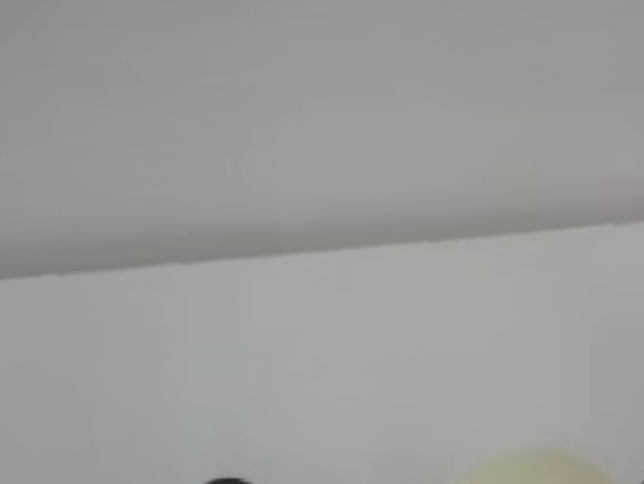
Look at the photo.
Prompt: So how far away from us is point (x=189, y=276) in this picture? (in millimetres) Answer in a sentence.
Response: Point (x=189, y=276) has a depth from the camera of 555mm.

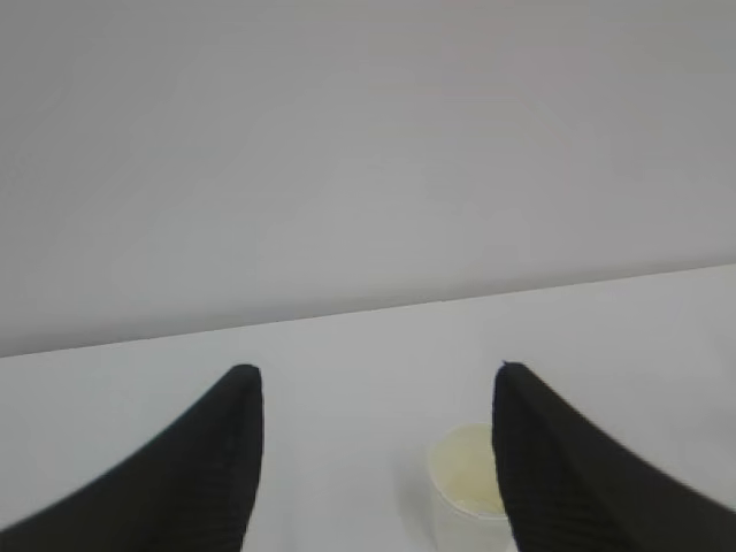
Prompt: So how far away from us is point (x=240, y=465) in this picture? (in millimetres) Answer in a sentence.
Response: Point (x=240, y=465) has a depth from the camera of 98mm.

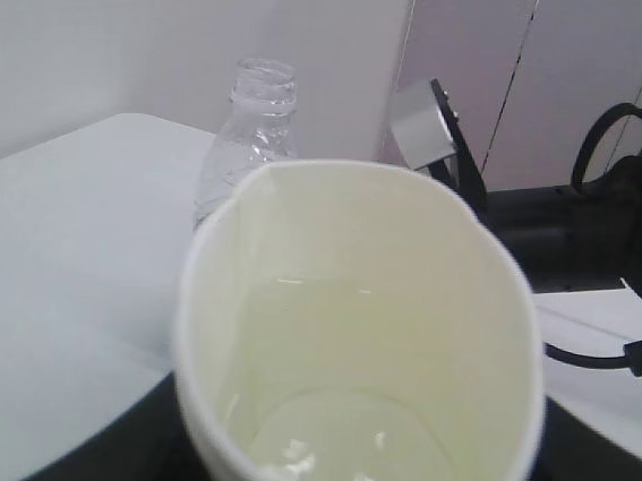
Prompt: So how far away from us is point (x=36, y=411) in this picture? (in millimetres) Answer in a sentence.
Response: Point (x=36, y=411) has a depth from the camera of 282mm.

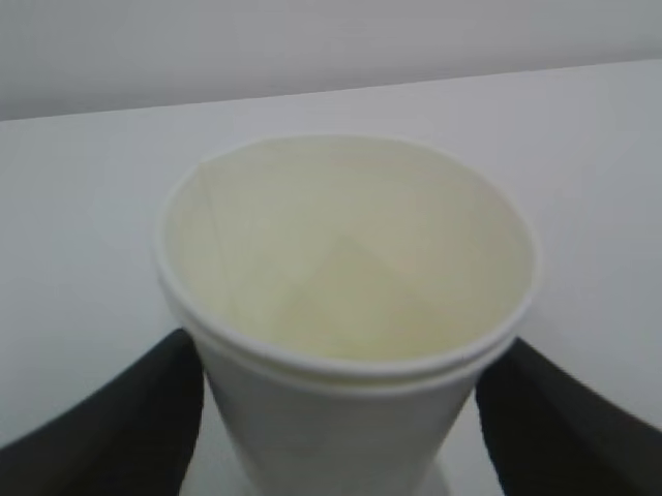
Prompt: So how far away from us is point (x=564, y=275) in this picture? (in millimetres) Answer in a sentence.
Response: Point (x=564, y=275) has a depth from the camera of 209mm.

